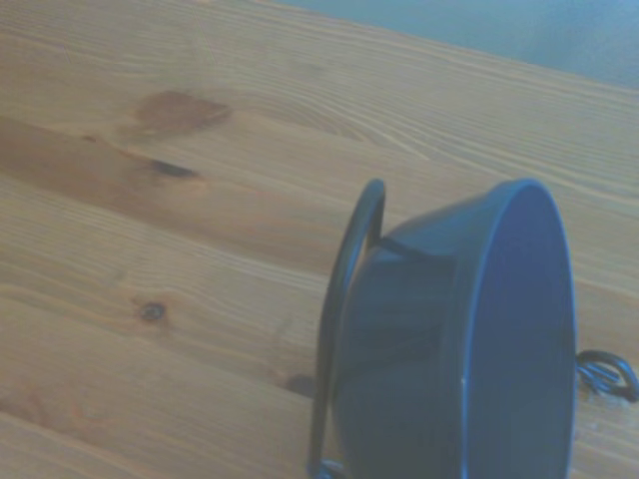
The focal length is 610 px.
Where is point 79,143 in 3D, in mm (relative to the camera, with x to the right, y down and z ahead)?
(-125, -53, 326)

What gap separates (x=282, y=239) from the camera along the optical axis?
0.983 feet

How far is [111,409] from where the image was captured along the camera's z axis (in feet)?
0.851

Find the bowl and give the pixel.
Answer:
[470, 339]

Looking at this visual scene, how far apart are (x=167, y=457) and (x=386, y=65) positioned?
240 millimetres

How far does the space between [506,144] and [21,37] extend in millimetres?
285

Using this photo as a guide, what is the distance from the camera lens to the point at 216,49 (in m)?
0.361

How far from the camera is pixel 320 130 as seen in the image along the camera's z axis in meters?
0.333

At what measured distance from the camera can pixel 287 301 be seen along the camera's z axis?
0.930 feet

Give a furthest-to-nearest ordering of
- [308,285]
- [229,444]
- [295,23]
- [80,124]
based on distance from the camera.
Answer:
[295,23] > [80,124] > [308,285] > [229,444]

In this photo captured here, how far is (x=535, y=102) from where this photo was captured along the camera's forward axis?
343mm

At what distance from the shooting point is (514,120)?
13.25 inches

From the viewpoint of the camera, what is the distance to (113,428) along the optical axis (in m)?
0.255

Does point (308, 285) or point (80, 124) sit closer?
point (308, 285)

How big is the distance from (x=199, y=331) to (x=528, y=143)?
0.648 ft

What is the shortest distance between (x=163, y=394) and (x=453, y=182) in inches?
6.89

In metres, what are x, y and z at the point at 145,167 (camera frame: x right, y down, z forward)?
(-0.089, -0.039, 0.319)

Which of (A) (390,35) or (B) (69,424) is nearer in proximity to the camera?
(B) (69,424)
